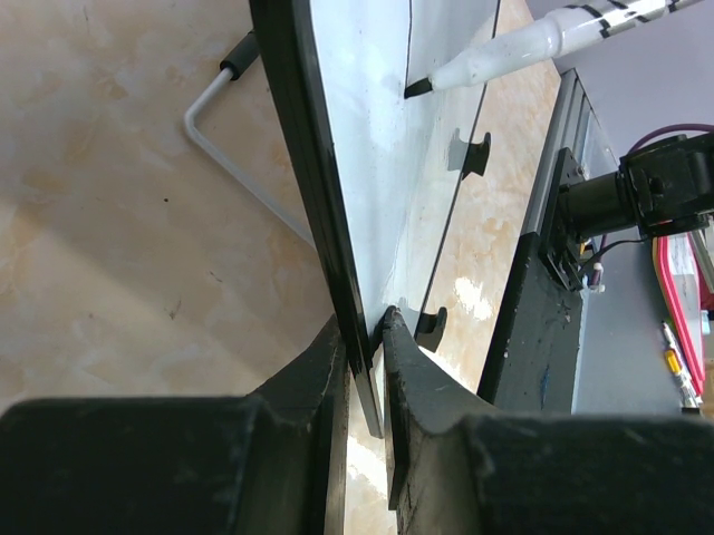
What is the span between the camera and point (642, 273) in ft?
2.309

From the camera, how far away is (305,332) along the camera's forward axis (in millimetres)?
208

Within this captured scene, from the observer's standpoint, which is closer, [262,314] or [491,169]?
[262,314]

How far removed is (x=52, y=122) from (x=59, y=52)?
0.027 meters

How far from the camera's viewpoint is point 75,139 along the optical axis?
15.3 centimetres

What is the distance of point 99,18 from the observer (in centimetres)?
16.7

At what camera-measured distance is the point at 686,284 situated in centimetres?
83.2

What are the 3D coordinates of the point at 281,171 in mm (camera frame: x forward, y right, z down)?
(217, -40, -49)

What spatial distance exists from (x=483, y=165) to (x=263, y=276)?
19.6 centimetres

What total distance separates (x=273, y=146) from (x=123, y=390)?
12.9 centimetres

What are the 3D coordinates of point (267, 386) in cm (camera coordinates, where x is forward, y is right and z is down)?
(8.8, -1.9, 2.4)

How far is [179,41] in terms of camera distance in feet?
0.624

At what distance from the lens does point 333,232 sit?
0.077m

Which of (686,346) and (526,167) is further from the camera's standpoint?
(686,346)

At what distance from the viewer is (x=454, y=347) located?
0.972ft

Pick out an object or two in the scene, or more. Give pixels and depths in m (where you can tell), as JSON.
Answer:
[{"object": "whiteboard", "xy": [379, 167]}, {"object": "bent white rod", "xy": [231, 167], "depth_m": 0.196}]

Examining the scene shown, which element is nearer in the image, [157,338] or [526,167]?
[157,338]

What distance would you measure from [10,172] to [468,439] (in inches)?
6.48
